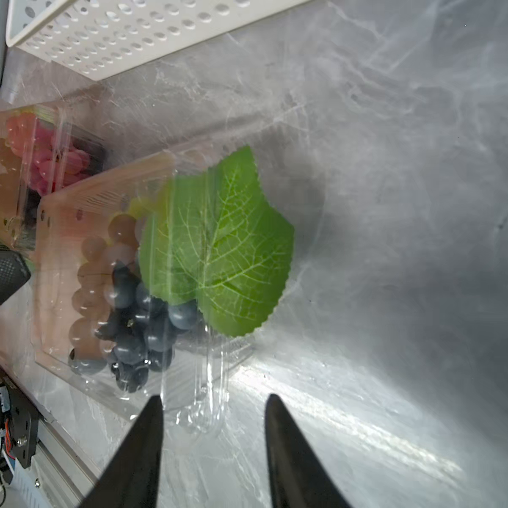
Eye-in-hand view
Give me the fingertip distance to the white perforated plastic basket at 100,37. 0.265 meters
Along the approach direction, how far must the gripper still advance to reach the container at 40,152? 0.199 meters
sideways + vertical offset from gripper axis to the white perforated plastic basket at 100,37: Left: 0.094 meters / up: 0.127 meters
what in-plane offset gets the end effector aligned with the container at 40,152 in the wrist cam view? Left: 0.156 meters / up: 0.045 meters
